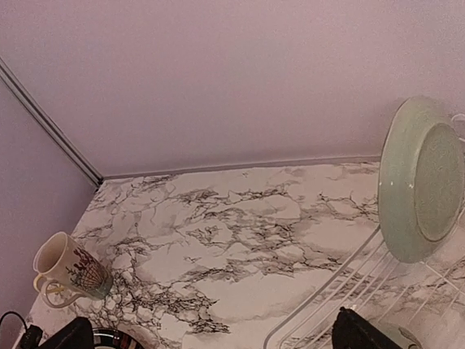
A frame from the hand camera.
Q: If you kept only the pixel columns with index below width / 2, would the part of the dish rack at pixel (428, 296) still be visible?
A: no
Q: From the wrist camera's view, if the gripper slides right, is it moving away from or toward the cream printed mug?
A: away from
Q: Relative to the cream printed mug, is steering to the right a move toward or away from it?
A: away from
